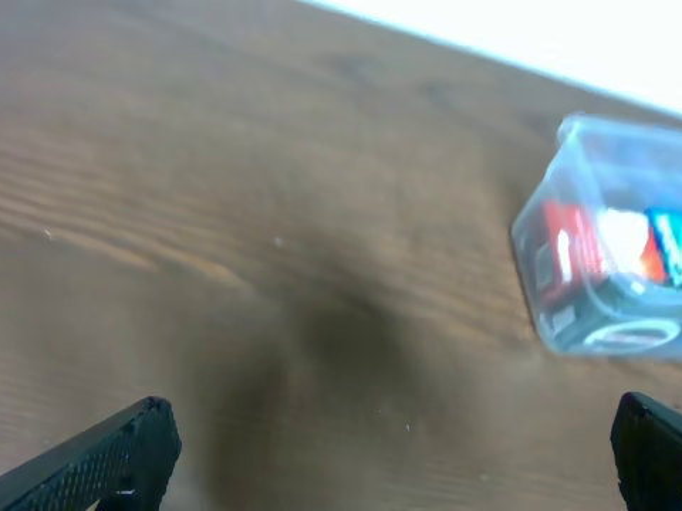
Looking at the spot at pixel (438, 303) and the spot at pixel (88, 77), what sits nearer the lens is the spot at pixel (438, 303).
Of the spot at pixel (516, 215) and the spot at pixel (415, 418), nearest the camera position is the spot at pixel (415, 418).
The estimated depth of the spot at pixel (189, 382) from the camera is 25 centimeters.
